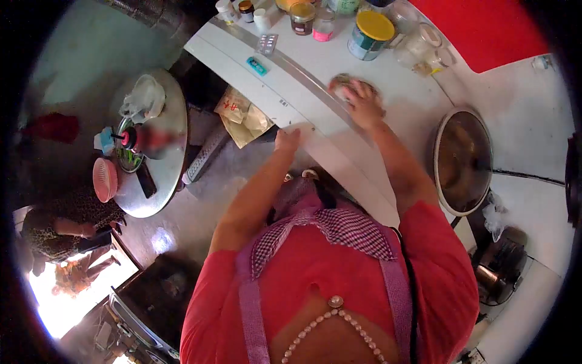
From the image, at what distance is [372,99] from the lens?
0.438m

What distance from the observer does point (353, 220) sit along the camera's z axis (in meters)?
0.238

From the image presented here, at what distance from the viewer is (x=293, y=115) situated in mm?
503

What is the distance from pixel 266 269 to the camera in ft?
0.663

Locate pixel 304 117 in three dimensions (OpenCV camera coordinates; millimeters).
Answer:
(30, -169, 503)

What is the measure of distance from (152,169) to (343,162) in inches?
29.82

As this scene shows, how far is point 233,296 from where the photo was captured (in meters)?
0.179

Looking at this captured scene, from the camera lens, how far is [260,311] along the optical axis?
0.161 metres

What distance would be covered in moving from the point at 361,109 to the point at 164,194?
810 millimetres

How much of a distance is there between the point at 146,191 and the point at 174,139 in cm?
28.1

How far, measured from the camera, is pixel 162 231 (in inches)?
49.37

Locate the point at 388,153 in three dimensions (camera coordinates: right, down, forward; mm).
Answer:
(216, -57, 386)

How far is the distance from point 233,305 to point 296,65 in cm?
57.3

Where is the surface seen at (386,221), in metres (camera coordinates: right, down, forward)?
(0.274, 0.127, 0.492)

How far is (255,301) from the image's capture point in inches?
6.70

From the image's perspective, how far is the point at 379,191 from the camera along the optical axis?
1.630 feet
